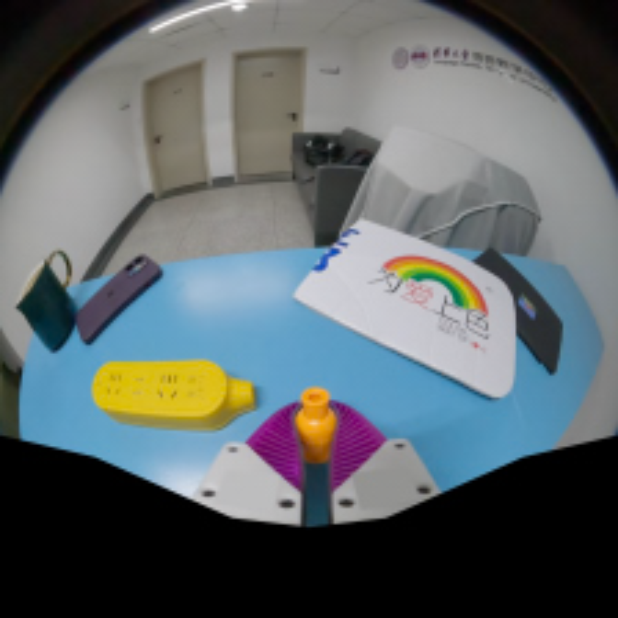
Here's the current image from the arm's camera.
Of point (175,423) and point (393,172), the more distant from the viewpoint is point (393,172).
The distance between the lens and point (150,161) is 2.23 m.
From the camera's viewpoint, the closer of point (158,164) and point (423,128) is point (423,128).
